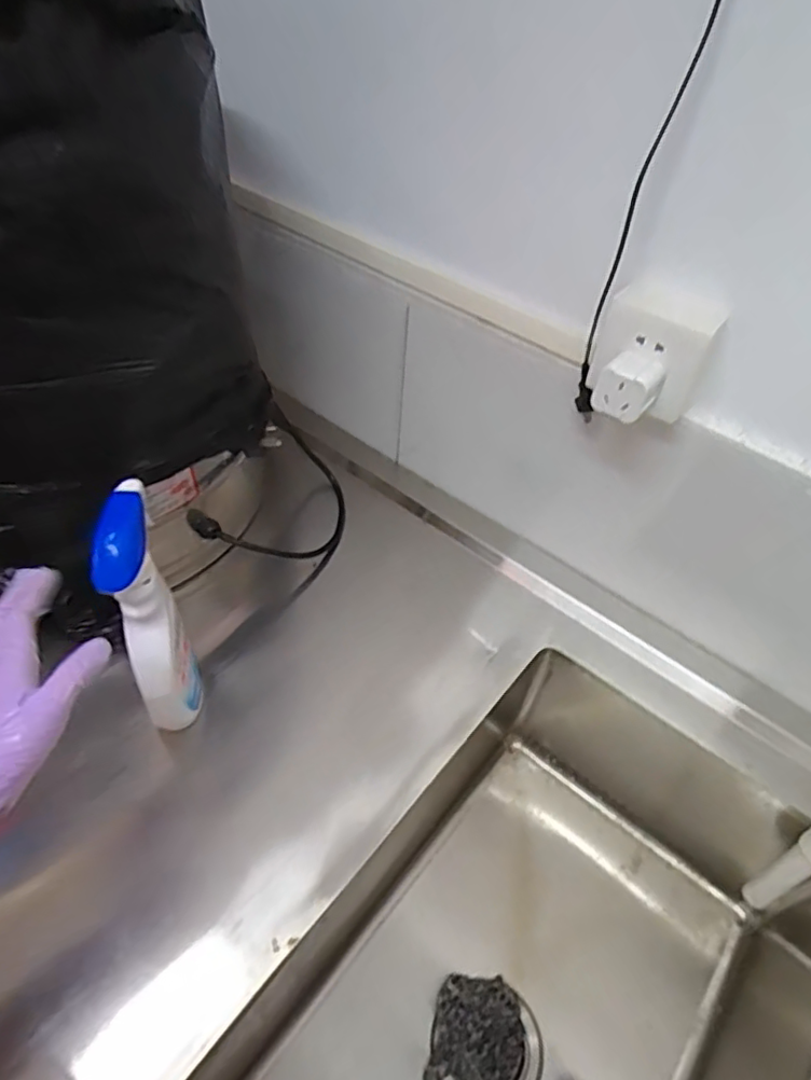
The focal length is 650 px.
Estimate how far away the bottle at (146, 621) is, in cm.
55.5
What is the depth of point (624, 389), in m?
0.520
